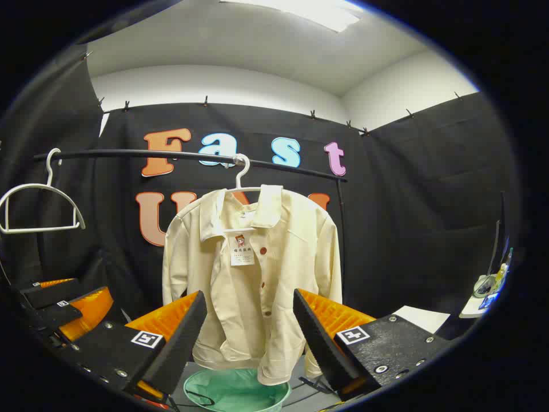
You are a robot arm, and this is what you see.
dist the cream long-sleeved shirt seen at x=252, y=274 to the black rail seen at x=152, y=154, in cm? roughly 38.5 centimeters
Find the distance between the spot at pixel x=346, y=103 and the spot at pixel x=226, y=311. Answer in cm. roughly 329.9 centimeters
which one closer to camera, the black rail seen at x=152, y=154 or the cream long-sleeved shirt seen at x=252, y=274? the black rail
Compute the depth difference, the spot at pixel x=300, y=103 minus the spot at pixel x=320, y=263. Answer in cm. roughly 179.2 centimeters
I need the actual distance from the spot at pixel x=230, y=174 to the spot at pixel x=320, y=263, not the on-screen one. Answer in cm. roughly 78.3 centimeters
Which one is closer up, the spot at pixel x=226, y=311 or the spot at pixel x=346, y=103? the spot at pixel x=226, y=311
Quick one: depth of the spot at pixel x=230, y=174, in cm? roughly 98.1 centimeters
